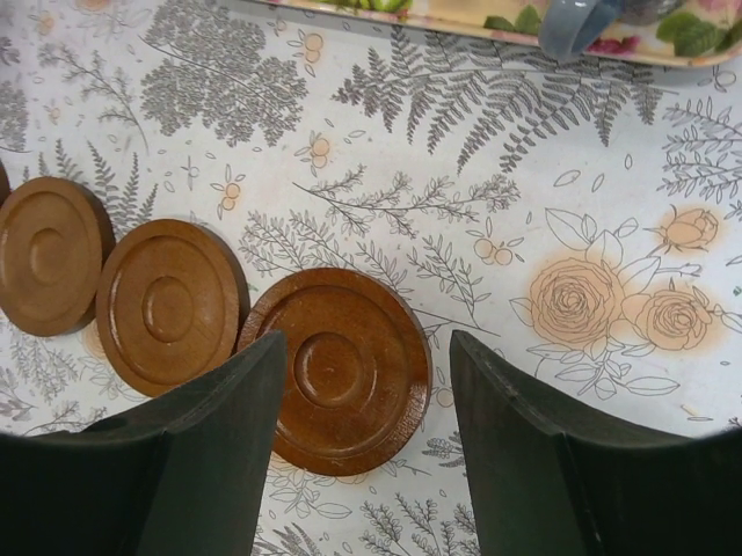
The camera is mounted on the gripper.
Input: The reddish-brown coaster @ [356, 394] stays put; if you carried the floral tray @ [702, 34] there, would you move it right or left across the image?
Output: Left
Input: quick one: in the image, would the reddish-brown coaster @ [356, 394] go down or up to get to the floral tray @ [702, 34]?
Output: Up
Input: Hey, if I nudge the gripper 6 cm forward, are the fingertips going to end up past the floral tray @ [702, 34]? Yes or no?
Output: No
